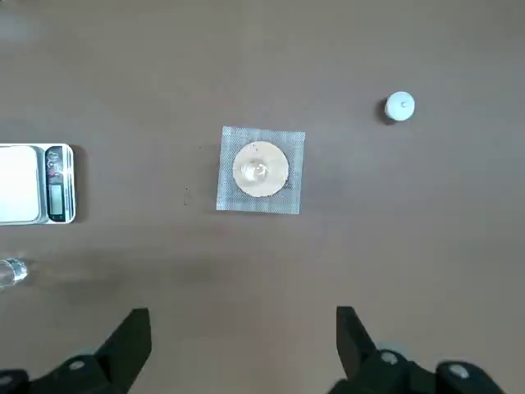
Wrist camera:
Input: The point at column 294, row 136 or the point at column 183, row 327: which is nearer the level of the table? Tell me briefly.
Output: It's the point at column 183, row 327.
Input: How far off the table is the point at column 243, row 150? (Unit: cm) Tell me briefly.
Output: Its height is 12.6 cm.
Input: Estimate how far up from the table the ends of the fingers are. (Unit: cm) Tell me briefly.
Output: The drop is 45.4 cm.
